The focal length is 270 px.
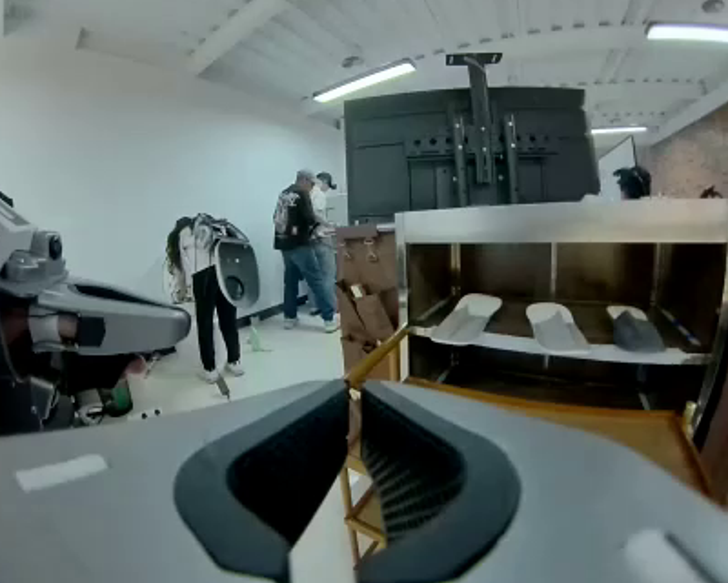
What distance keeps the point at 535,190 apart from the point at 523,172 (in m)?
0.097

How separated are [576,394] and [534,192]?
31.92 inches

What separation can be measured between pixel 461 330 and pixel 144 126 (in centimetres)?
282.7

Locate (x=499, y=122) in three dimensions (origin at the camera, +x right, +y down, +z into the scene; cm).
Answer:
(58.7, -68.9, 96.1)

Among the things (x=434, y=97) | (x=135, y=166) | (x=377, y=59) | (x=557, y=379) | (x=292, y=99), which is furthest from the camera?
(x=292, y=99)

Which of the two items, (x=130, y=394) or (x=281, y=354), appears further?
(x=281, y=354)

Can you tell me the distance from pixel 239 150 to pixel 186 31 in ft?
4.295

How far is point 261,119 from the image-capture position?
271.4cm

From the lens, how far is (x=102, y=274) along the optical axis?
170.3 cm

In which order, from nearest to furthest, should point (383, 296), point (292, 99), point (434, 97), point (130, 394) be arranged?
1. point (383, 296)
2. point (434, 97)
3. point (130, 394)
4. point (292, 99)

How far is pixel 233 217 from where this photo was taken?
267.2cm

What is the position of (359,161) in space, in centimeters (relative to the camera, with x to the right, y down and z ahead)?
(-1.8, -59.4, 116.6)

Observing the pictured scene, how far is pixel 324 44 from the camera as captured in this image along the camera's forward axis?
1.969 meters

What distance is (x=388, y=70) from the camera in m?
1.963

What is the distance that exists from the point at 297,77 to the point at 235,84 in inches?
28.33

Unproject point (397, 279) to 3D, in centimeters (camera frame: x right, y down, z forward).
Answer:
(8.9, -3.0, 72.4)

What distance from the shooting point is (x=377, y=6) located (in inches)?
59.51

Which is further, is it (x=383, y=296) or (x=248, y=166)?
(x=248, y=166)

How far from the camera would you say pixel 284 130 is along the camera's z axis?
302.0 centimetres

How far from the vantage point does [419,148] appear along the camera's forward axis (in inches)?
40.73

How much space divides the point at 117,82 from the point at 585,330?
3301 millimetres

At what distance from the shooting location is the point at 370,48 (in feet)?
6.906

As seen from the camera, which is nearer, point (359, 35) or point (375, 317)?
point (375, 317)
